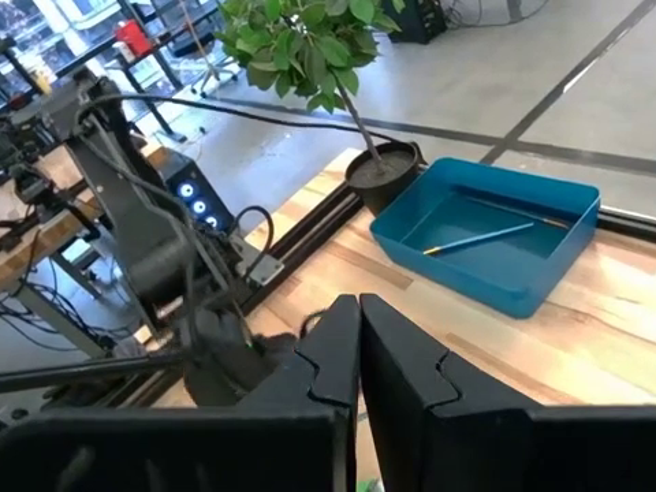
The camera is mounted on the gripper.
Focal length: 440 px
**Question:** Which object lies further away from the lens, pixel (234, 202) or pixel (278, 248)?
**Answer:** pixel (234, 202)

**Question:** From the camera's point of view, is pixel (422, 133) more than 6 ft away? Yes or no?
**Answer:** yes

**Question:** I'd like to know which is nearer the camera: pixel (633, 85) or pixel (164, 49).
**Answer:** pixel (633, 85)

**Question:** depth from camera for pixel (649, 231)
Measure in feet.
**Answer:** 1.7

